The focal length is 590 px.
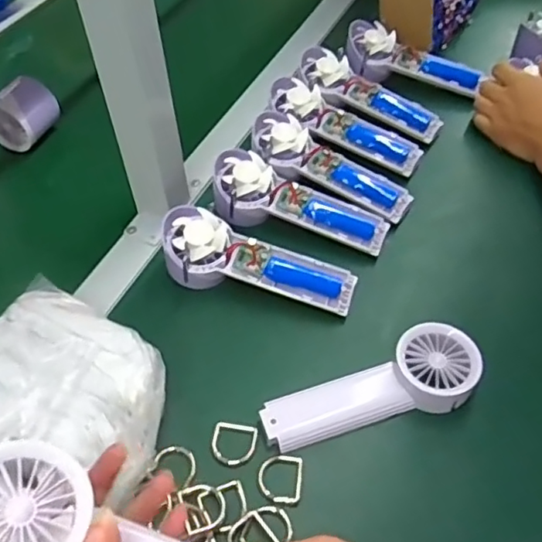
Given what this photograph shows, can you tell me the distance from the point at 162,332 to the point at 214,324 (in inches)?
1.76

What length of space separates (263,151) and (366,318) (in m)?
0.20

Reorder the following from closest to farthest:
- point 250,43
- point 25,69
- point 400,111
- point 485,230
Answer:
point 485,230
point 400,111
point 25,69
point 250,43

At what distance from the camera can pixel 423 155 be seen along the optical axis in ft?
2.07

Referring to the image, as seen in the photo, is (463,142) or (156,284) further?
(463,142)

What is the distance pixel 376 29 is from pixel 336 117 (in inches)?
6.46

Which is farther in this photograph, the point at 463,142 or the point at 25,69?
the point at 25,69

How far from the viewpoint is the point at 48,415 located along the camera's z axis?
40.7 centimetres

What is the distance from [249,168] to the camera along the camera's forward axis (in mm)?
558

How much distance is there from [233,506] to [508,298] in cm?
33.0

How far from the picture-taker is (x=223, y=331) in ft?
1.66

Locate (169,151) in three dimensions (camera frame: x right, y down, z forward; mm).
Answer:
(-92, -109, 530)

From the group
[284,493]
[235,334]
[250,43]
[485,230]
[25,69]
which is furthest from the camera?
[250,43]

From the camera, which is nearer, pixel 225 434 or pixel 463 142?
pixel 225 434

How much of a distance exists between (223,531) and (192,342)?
0.513ft

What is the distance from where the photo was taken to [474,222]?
0.59m

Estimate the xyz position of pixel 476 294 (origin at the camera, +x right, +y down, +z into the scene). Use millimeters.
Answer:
(200, 23, 579)

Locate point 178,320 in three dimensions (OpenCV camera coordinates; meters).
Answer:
(-0.080, 0.043, 0.504)

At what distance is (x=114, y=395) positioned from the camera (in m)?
0.41

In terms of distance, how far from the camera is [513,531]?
605mm

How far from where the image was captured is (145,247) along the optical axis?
1.852ft

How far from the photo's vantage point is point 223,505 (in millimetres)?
407

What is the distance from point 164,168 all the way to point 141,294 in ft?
0.39
